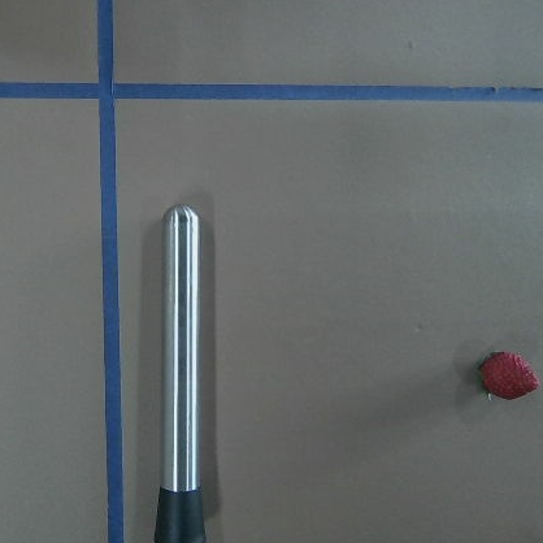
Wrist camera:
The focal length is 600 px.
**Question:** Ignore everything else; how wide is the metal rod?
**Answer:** 2.1 centimetres

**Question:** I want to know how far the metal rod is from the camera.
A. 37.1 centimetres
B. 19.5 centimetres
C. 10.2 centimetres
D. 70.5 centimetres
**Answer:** A

